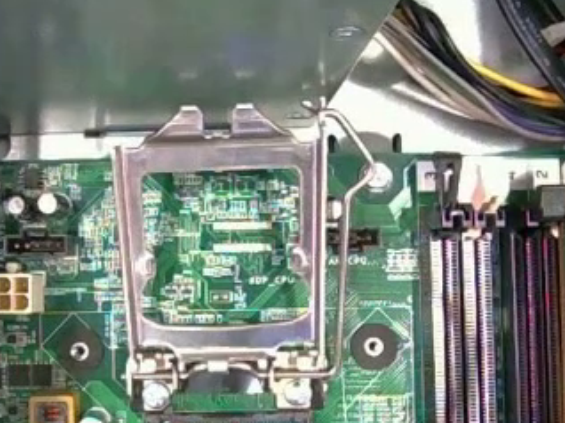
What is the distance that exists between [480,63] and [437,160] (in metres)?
0.038

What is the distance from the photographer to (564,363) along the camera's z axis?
176 millimetres

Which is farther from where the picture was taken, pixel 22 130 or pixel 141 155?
pixel 22 130

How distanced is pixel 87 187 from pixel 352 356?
0.081 m

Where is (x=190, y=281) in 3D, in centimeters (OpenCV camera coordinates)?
(-2.4, 1.8, 17.9)

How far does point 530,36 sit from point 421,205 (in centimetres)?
4.7

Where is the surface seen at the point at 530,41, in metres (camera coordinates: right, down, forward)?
(0.059, -0.040, 0.177)

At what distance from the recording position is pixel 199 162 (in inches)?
6.25

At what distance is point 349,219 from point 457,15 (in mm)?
66

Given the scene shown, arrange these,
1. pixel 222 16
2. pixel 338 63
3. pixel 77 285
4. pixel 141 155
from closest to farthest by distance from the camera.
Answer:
pixel 222 16 → pixel 338 63 → pixel 141 155 → pixel 77 285

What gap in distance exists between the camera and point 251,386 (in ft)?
0.574

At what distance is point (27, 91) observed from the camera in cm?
14.3

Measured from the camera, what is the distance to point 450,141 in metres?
0.198

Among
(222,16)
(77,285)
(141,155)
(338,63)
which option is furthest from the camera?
(77,285)

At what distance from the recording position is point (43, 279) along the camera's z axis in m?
0.175

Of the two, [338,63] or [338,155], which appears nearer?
[338,63]

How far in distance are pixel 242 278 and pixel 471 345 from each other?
0.060m

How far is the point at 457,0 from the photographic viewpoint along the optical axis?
0.662 feet

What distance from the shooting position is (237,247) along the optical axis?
0.181 meters

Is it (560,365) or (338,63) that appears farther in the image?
(560,365)

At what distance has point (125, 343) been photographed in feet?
0.576

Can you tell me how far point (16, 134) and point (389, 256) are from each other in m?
0.104

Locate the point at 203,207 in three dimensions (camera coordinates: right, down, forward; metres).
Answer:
(-0.021, -0.001, 0.181)
